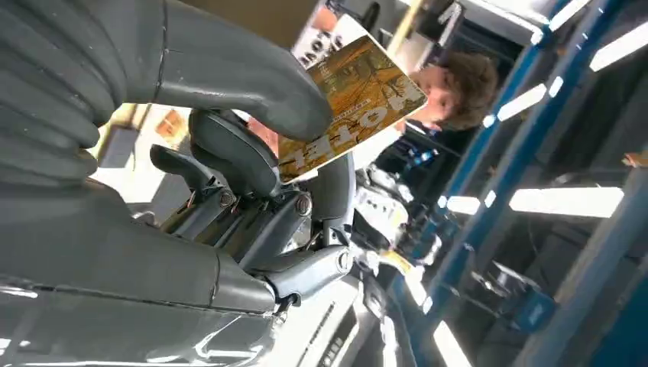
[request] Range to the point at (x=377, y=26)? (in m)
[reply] Roughly 2.513 m from the viewpoint.
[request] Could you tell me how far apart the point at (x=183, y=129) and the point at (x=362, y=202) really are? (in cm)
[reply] My estimate is 156.1 cm.
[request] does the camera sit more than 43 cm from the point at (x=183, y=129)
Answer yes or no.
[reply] Yes
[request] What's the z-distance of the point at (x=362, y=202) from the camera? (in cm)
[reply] The depth is 210.3 cm.
